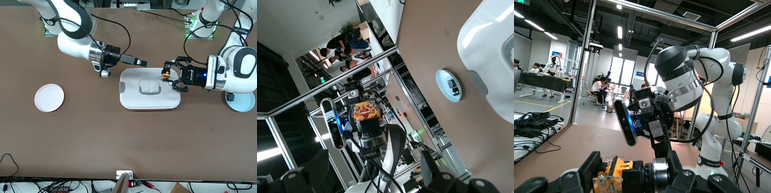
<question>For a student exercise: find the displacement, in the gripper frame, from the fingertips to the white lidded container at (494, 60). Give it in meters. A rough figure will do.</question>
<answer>Approximately 0.21 m to the right, 0.11 m up and 0.13 m forward.</answer>
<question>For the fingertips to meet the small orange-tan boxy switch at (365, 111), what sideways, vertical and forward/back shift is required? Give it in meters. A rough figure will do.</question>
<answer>That's 0.02 m to the left, 0.03 m up and 0.08 m forward.</answer>
